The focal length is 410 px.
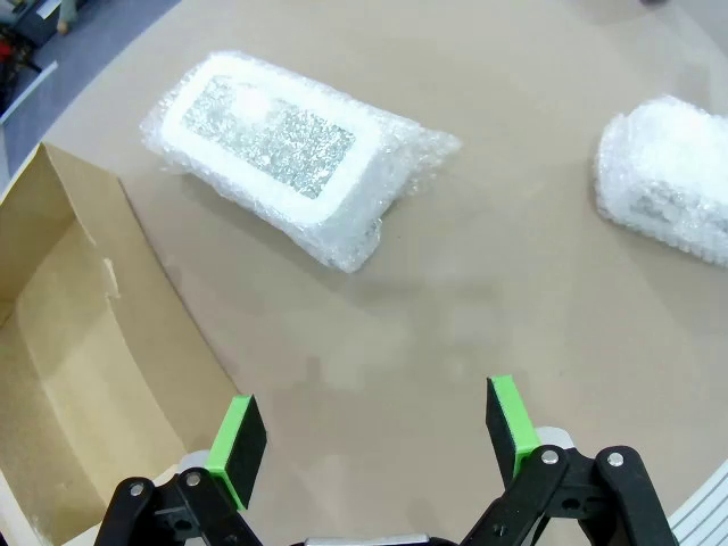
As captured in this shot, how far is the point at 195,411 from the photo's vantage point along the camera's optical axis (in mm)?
201

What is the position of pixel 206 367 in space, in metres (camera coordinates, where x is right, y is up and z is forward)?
(-0.100, -0.056, 0.243)

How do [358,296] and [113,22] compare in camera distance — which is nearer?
[358,296]

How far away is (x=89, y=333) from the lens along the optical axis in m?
0.282

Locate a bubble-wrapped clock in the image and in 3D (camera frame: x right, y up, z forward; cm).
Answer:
(289,149), at (-4.1, 6.9, 20.9)

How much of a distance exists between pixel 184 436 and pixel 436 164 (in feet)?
0.678

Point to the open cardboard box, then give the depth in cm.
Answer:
(67,341), 28.5 cm

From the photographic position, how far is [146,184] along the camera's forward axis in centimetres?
28.9

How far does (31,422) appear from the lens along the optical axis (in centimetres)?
25.1

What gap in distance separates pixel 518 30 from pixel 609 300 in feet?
0.671

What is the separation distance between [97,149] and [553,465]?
39.4 centimetres

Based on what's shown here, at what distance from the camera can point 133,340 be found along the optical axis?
188 mm

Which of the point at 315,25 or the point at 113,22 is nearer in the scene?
the point at 315,25

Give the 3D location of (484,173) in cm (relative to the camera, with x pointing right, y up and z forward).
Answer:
(7.4, 6.7, 24.9)

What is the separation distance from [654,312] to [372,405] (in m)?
0.193

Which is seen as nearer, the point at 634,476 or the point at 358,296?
the point at 634,476

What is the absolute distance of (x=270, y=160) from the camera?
210mm

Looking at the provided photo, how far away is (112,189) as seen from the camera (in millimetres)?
271

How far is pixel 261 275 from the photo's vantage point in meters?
0.265
